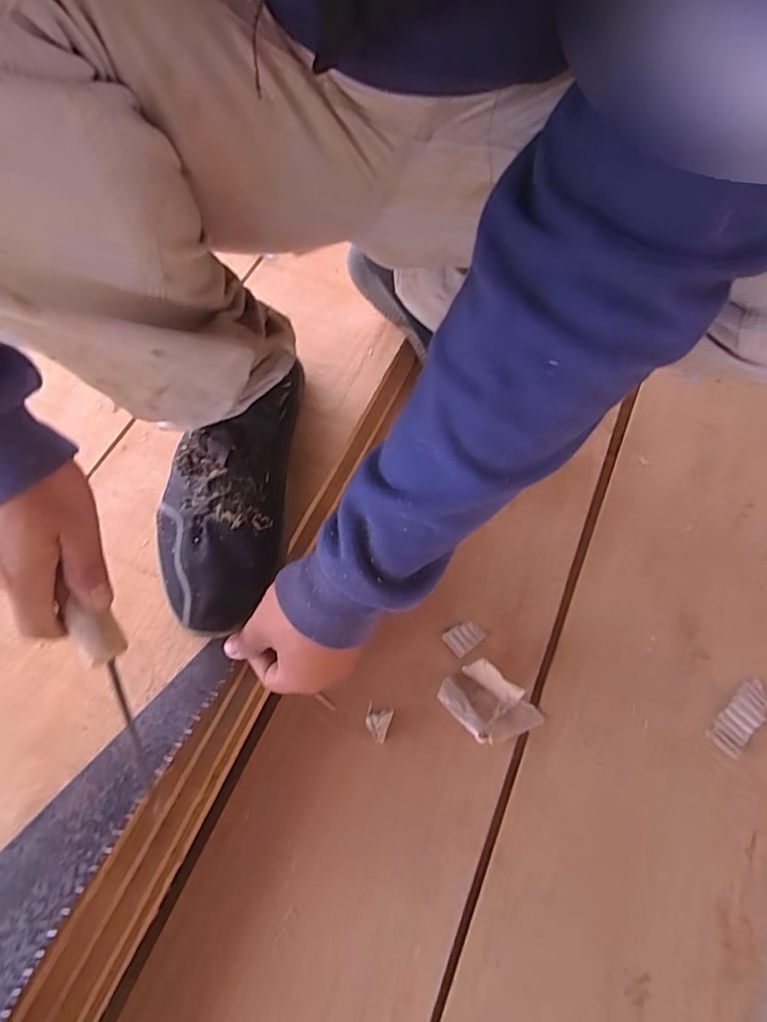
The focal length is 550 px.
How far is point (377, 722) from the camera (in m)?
0.428
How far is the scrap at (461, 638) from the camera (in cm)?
46.2
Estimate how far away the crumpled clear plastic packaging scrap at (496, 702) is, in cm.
43.3
